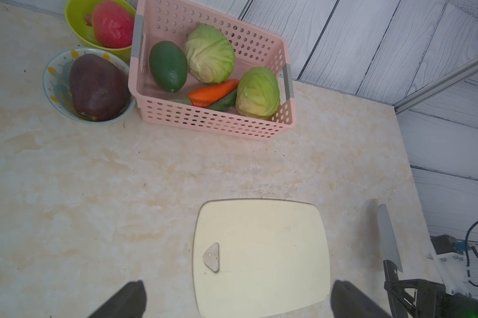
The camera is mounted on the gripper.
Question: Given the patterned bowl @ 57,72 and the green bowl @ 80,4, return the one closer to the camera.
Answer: the patterned bowl

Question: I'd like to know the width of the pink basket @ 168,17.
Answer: roughly 30.1 cm

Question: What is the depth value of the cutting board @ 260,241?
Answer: roughly 38.7 cm

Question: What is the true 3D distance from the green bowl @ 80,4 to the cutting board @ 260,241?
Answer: roughly 50.6 cm

